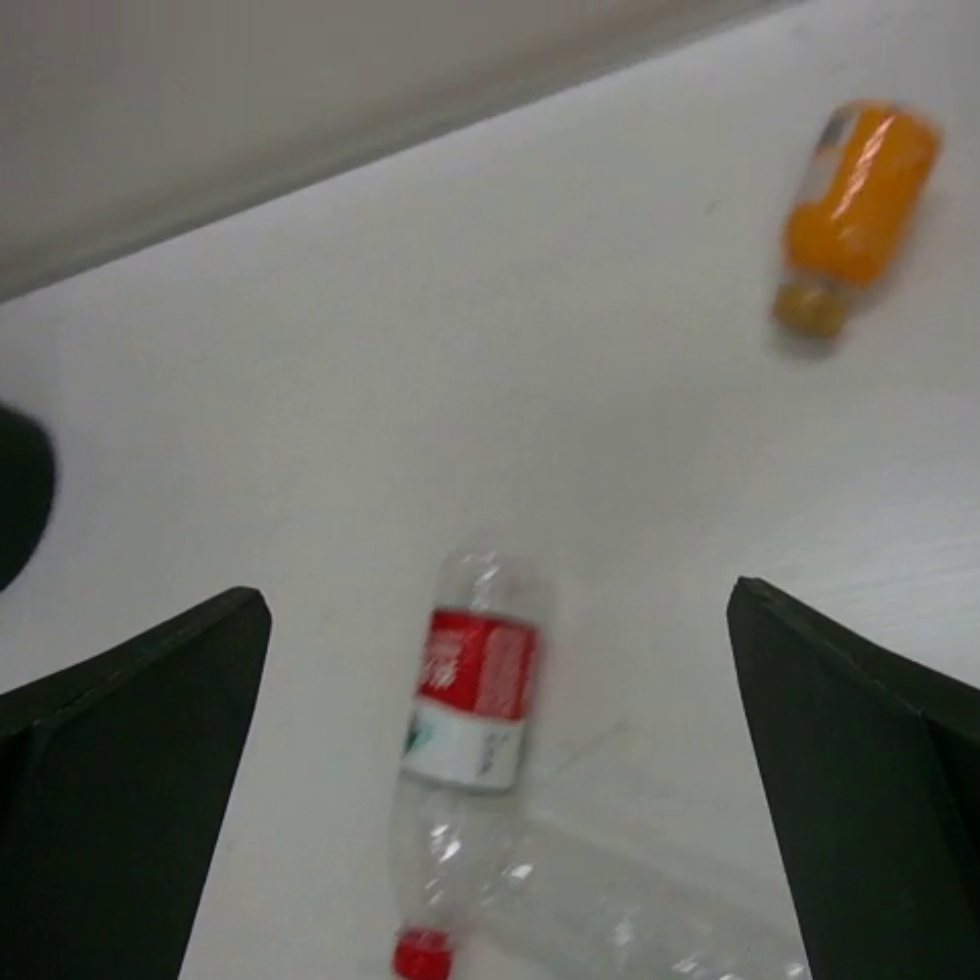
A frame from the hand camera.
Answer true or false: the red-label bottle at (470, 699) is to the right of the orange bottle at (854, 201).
false

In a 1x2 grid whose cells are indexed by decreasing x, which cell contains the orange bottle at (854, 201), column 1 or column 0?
column 0

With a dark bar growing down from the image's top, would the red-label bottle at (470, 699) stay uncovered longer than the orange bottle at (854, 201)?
yes

